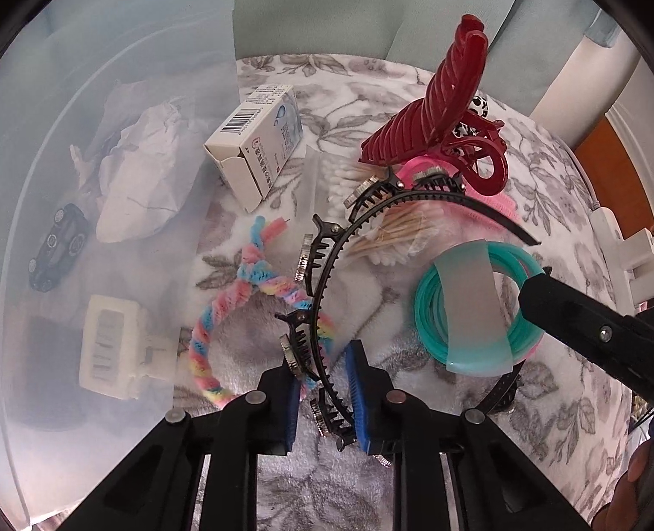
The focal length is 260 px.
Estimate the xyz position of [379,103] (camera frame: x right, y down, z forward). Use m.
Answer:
(0.051, -0.156, 0.213)

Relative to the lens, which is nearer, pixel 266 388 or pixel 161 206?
pixel 266 388

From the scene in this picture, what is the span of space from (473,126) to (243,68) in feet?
0.899

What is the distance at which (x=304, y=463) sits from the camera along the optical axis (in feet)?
0.330

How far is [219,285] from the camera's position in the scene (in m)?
0.135

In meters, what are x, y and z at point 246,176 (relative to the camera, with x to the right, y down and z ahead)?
(-0.043, -0.048, 0.131)

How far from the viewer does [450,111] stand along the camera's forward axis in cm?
7.5

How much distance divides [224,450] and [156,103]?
6.96 inches

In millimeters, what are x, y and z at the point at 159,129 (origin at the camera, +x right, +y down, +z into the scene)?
(-92, -77, 109)

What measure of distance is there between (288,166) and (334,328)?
0.113m

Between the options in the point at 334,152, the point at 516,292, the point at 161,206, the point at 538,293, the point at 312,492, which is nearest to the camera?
the point at 538,293

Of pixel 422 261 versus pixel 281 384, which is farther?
pixel 422 261

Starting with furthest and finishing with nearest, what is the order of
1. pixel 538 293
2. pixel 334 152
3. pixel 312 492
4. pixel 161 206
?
pixel 334 152 > pixel 161 206 > pixel 312 492 > pixel 538 293

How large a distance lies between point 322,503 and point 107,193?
0.659 feet

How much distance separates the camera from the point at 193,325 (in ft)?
0.411

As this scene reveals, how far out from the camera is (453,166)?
0.121 meters

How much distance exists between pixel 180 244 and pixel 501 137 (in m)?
0.321

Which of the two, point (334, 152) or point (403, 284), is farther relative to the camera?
point (334, 152)

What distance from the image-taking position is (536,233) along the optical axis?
16.7 centimetres

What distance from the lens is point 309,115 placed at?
0.198 metres

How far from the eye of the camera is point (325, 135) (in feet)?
0.612

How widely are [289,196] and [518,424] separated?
0.683ft

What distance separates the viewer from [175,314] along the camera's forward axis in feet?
0.414
